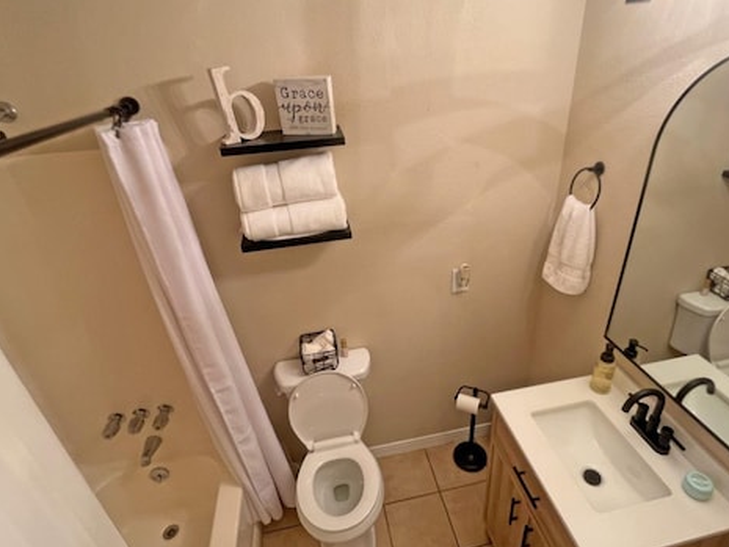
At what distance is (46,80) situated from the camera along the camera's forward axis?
4.02ft

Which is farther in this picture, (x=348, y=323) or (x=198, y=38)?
(x=348, y=323)

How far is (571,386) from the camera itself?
1493mm

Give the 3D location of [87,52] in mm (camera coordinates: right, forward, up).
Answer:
(-786, 1213, 630)

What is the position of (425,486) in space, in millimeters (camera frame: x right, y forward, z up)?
(320, 2085, -1094)

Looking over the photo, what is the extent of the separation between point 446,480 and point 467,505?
161 millimetres

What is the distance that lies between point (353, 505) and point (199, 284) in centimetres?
118

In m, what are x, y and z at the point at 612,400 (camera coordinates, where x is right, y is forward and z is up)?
(0.89, 1.41, -0.45)

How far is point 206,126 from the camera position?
1.36m

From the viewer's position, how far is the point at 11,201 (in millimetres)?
1371

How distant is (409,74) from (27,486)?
1399 mm

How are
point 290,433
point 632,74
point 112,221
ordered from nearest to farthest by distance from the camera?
point 632,74 < point 112,221 < point 290,433

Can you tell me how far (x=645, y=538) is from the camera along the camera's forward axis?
1.03 m

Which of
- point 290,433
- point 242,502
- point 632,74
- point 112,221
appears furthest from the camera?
point 290,433

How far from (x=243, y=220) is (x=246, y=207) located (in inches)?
1.8

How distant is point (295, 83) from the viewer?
49.9 inches

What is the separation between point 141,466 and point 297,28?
1.90m

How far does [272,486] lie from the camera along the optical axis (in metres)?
1.83

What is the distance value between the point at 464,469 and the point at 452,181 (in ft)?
4.97

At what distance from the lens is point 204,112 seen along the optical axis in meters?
1.34

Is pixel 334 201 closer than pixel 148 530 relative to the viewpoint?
Yes

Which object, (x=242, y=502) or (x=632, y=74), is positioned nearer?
(x=632, y=74)

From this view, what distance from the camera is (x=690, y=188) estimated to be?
44.5 inches
